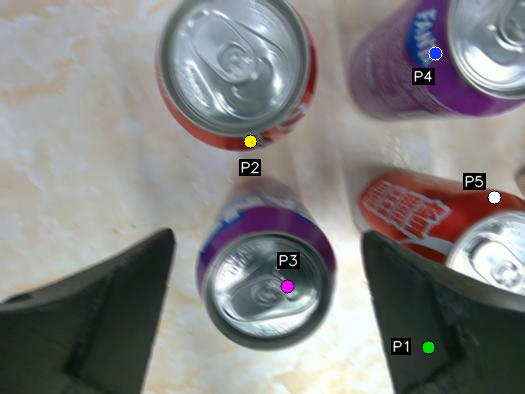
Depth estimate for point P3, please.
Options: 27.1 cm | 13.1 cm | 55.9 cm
13.1 cm

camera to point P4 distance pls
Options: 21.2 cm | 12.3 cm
12.3 cm

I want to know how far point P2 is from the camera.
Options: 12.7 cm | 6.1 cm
12.7 cm

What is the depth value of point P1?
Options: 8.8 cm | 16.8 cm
8.8 cm

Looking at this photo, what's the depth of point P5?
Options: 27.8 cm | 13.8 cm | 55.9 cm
13.8 cm

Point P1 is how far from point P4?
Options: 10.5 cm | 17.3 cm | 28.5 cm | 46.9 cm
10.5 cm

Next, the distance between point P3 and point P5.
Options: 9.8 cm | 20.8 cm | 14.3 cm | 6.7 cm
9.8 cm

